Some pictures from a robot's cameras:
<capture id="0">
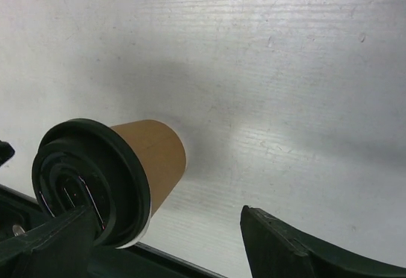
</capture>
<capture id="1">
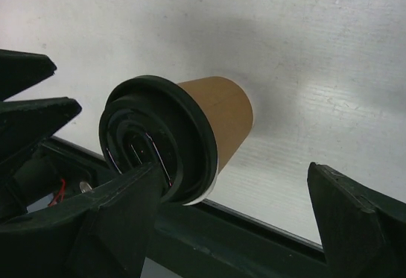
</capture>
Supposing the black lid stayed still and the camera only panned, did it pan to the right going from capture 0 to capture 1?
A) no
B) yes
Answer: A) no
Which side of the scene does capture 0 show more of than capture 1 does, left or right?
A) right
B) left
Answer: A) right
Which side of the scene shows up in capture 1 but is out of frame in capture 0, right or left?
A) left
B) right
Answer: A) left
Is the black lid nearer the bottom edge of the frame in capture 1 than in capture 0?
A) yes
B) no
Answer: B) no
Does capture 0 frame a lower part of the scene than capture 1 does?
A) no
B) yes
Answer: A) no
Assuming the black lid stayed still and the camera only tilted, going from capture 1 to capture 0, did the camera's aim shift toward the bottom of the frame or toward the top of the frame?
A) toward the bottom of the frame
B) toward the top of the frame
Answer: B) toward the top of the frame
